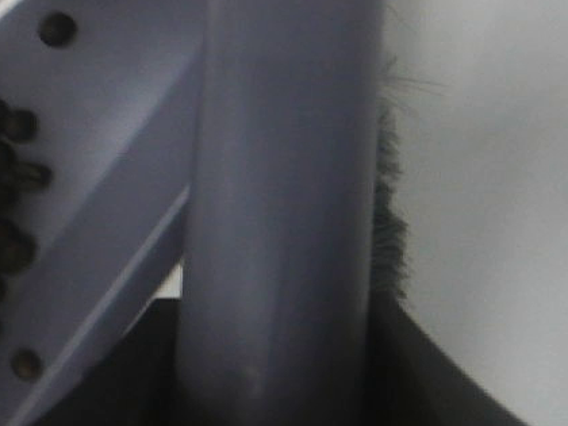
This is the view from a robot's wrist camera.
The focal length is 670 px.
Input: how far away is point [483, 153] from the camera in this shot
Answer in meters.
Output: about 0.173m
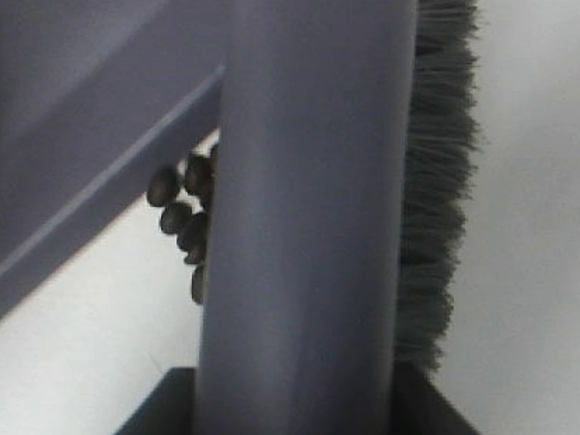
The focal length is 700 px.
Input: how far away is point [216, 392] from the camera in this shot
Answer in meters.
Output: about 0.094m
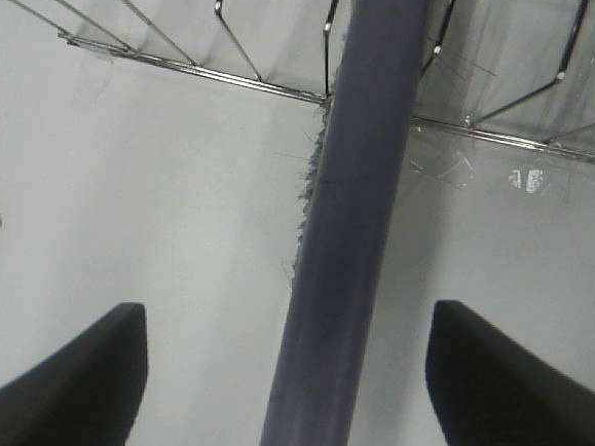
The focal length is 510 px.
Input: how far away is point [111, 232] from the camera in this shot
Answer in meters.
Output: about 0.285m
